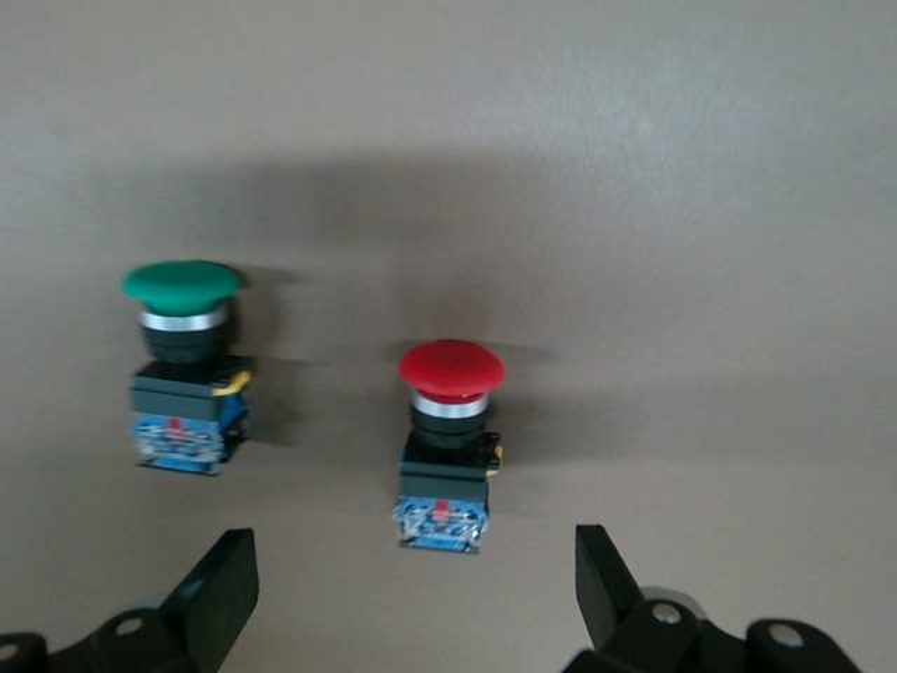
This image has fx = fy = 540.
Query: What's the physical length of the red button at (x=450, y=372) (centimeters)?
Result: Approximately 4.0 centimeters.
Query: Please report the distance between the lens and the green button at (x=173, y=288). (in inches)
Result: 7.7 inches, roughly.
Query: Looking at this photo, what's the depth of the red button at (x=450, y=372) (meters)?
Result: 0.200 meters.
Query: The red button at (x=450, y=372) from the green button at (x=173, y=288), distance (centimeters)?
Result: 10.5 centimeters or so.
